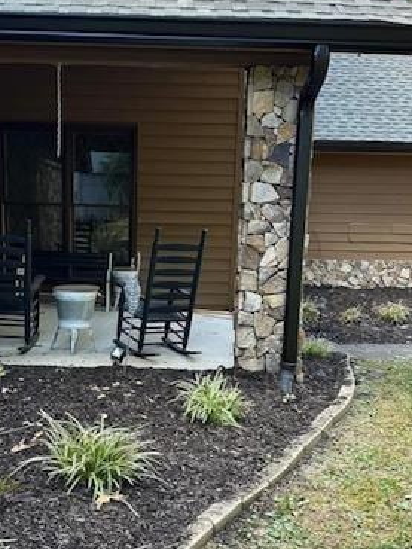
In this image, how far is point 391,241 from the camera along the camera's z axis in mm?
11212

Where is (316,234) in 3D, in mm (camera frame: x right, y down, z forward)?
(1686, -610, 11108)

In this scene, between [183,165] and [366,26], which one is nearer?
[366,26]

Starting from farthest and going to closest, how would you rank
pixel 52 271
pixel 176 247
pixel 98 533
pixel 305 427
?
pixel 52 271
pixel 176 247
pixel 305 427
pixel 98 533

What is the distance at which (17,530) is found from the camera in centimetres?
280

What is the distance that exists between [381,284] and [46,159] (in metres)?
5.61

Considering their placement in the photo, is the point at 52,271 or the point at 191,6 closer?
the point at 191,6

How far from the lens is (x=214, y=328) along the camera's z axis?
23.1 ft

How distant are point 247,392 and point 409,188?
23.3 feet

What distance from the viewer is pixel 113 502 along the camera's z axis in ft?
10.4

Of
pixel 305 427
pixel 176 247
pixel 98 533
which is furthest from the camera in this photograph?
pixel 176 247

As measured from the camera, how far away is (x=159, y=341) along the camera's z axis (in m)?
6.09

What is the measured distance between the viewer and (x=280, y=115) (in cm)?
520

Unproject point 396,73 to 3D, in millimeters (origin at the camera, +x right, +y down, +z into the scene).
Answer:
(3300, -3488, 12818)

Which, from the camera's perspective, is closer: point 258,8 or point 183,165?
point 258,8

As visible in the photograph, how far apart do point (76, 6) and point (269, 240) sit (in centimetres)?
212

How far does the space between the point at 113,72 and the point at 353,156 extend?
4.33m

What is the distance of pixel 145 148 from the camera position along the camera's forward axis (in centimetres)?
837

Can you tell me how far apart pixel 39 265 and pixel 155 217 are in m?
1.51

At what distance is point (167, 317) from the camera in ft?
18.5

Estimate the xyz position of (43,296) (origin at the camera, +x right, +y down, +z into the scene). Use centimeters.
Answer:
(-194, 27, 832)

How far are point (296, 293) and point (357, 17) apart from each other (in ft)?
6.36

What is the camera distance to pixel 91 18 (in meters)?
4.83
